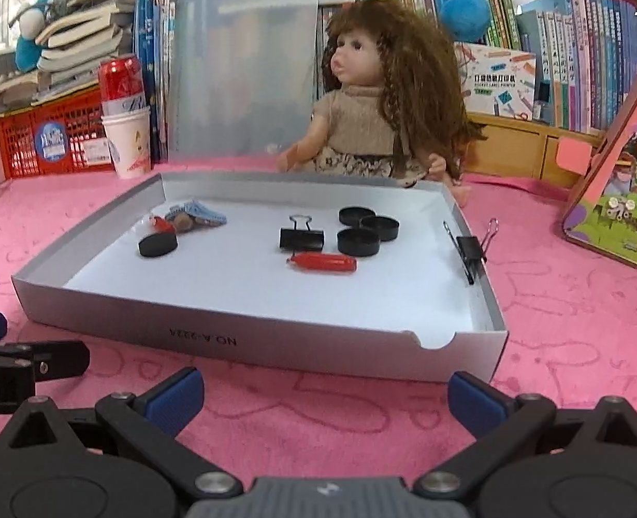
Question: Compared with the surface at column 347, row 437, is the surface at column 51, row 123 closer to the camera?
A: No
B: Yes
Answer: A

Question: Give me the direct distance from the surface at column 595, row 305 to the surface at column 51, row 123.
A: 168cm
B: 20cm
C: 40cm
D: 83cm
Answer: D

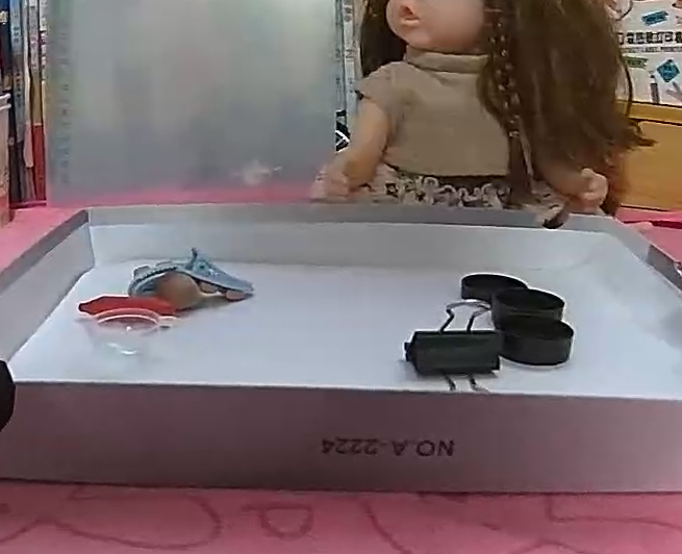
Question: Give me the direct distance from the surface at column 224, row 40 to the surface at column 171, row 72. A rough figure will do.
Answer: 5cm

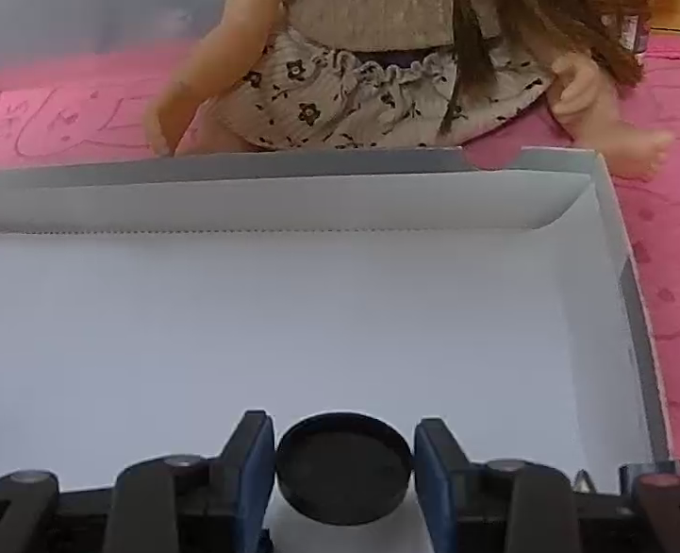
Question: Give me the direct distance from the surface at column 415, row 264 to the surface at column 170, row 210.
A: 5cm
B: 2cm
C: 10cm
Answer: C

